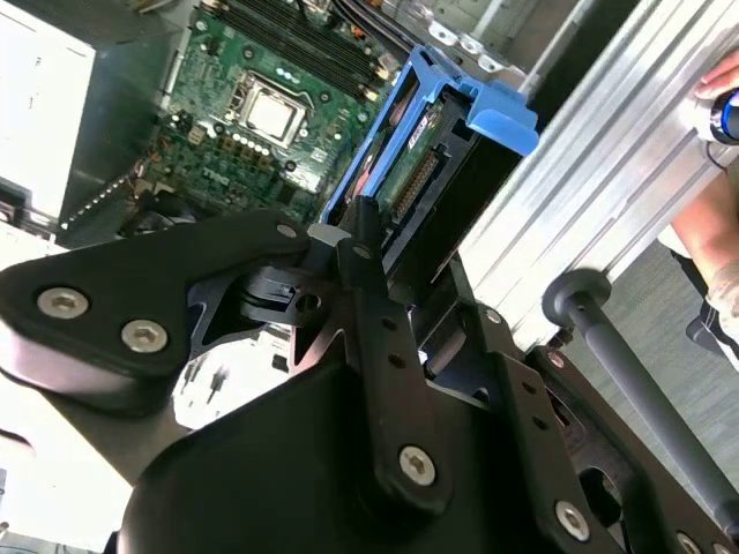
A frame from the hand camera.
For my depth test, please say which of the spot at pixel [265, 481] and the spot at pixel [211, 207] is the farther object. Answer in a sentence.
My answer is the spot at pixel [211, 207].

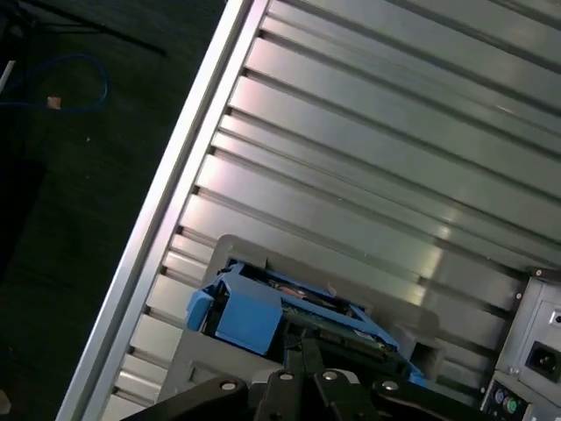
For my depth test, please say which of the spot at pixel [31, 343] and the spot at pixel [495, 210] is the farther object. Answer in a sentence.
My answer is the spot at pixel [31, 343].

